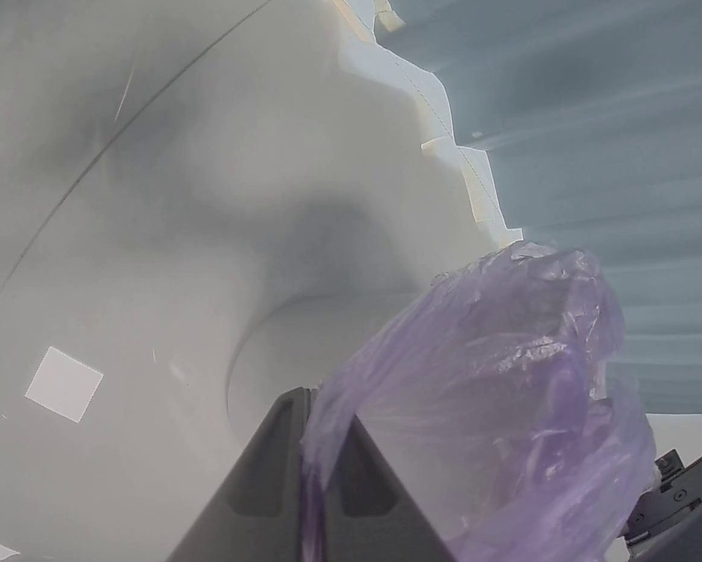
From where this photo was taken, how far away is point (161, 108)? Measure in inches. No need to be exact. Relative to the camera, point (161, 108) sits at a depth of 8 inches.
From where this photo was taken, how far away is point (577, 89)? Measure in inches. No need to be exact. Relative to the camera, point (577, 89) sits at a depth of 13 inches.
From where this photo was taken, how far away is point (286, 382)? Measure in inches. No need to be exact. Relative to the camera, point (286, 382) sits at a depth of 11 inches.
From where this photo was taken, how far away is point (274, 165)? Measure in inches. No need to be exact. Relative to the camera, point (274, 165) sits at a depth of 11 inches.
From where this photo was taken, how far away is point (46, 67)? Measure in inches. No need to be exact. Relative to the camera, point (46, 67) sits at a depth of 5 inches.
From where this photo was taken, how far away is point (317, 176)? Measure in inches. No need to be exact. Relative to the camera, point (317, 176) sits at a depth of 13 inches.
